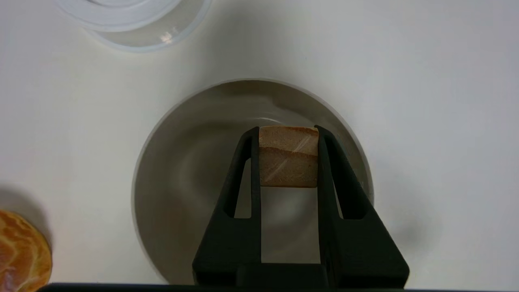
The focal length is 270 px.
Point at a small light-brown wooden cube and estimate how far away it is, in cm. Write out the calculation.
Position in the image: (288, 156)
Opposite edges: (287, 187), (289, 126)
Span in the image = √((289 − 287)² + (187 − 126)²) = 61 px
Real span ≈ 2.8 cm
Depth = focal length × real span ÷ span in the image = 270 × 2.8 ÷ 61 = 12.4 cm
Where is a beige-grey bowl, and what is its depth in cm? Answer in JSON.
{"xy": [174, 162], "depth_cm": 16.0}
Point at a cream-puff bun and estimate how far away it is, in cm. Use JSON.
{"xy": [22, 253], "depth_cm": 15.3}
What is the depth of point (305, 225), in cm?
17.5
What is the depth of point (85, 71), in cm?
19.4
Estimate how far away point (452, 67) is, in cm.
20.1
